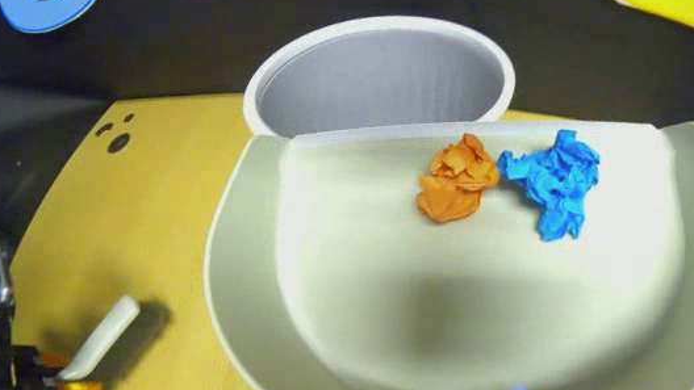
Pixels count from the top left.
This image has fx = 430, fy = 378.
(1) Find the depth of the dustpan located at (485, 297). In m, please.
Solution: About 0.149 m.
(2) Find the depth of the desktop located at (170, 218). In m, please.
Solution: About 0.593 m.
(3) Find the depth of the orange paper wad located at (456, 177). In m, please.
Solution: About 0.167 m.
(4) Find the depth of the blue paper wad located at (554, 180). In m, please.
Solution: About 0.150 m.
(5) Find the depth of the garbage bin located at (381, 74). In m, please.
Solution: About 0.453 m.
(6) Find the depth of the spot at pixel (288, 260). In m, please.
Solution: About 0.183 m.
